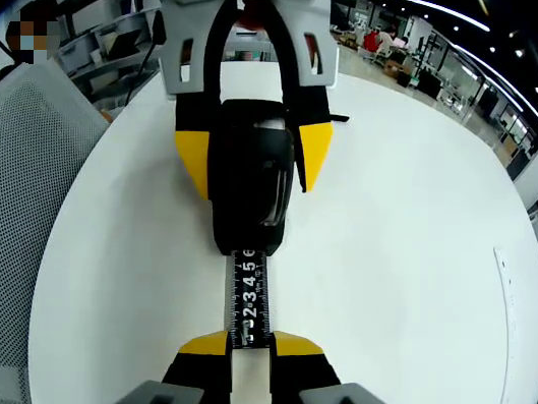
Question: What's the grasp width for the tape measure?
Answer: 0.9 inches

